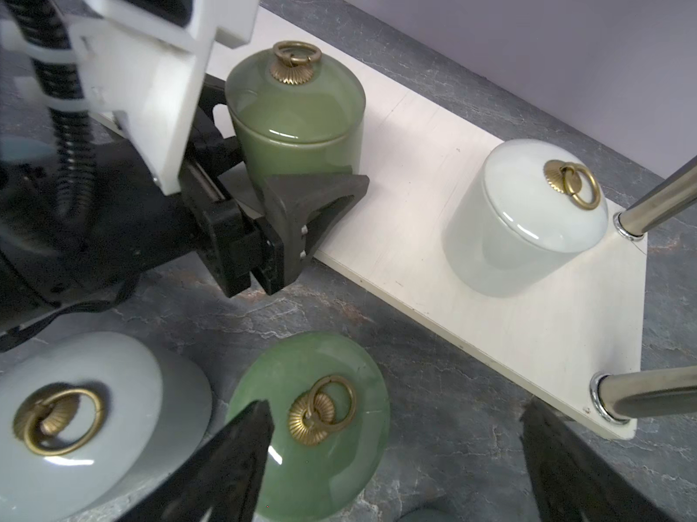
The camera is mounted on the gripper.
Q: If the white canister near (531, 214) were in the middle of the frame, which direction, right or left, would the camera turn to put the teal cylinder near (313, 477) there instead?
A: left
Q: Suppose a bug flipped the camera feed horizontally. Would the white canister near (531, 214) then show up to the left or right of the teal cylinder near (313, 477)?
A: left
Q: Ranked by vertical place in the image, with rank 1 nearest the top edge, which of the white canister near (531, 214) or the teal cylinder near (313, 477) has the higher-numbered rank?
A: the teal cylinder
